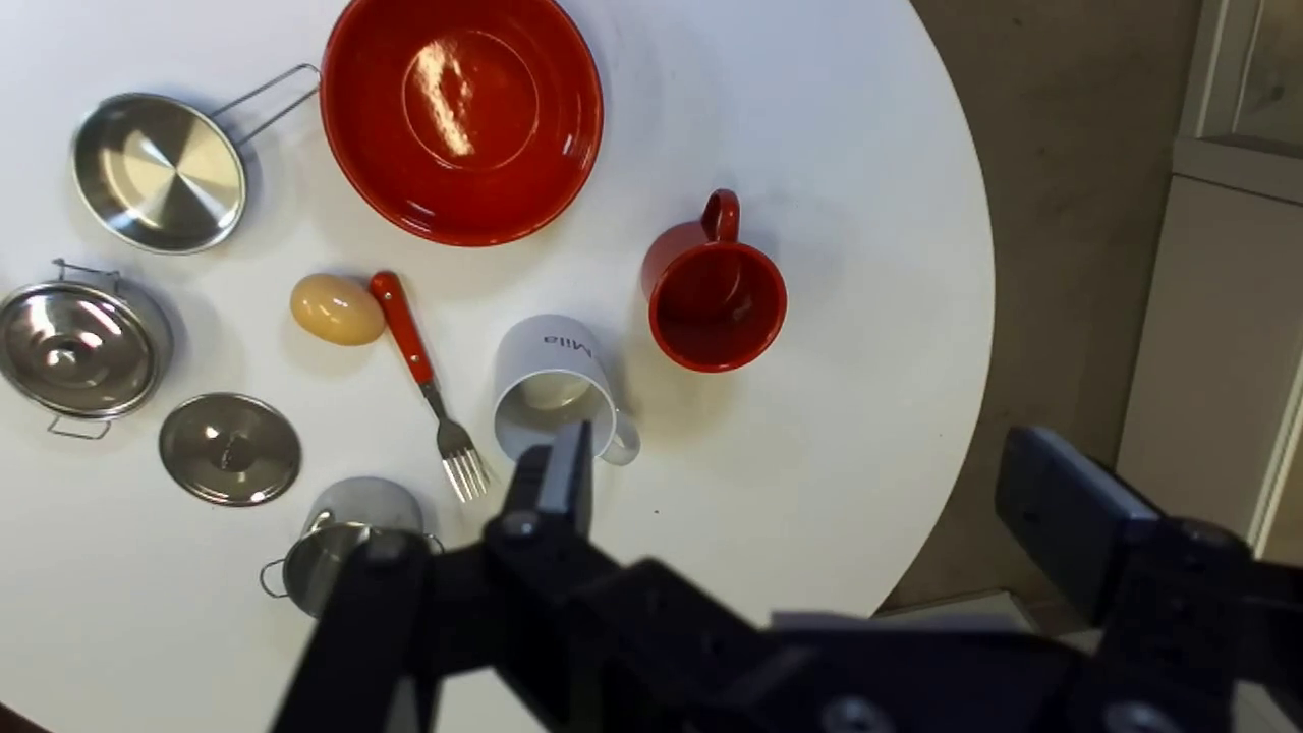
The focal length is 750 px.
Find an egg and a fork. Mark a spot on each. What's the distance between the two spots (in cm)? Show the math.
Egg: at (339, 307), depth ≈ 49.3 cm
Fork: at (406, 341), depth ≈ 53.5 cm
Gap in the image plane ≈ 3.6 cm
Depth gap = 53.5 - 49.3 = 4.2 cm
Total distance = √(gap in the image plane² + depth gap²) = √(3.6² + 4.2²) = 5.5 cm
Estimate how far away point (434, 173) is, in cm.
49.1
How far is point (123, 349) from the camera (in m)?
0.481
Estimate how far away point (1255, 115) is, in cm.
131.6
